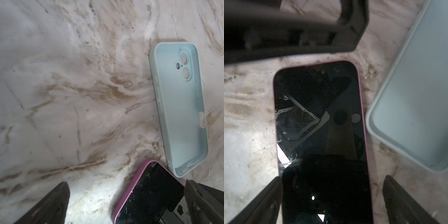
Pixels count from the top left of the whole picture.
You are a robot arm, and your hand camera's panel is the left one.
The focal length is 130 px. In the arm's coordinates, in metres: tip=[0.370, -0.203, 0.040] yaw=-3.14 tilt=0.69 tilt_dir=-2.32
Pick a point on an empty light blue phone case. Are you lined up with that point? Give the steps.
Empty light blue phone case: pixel (179, 108)
Where the gripper would land if lowered straight down: (110, 175)
Offset right in the image ≈ 0.097 m
Offset up in the image ≈ 0.062 m
Image right, in the arm's axes = (cos(yaw), sin(yaw)) = (cos(-3.14), sin(-3.14)) = (-1.000, -0.002)
Image up, in the arm's axes = (-sin(yaw), cos(yaw)) = (0.002, -1.000)
Move = offset right · image right + offset up · image up = 0.097 · (-1.000, -0.002) + 0.062 · (0.002, -1.000) = (-0.097, -0.062) m
Goal = tip + move = (0.370, -0.203) + (-0.097, -0.062) = (0.273, -0.265) m
Length of the move = √((-0.097)² + (-0.062)²) = 0.115 m
Lined up (within 0.02 m)? 0.115 ≥ 0.02, so no
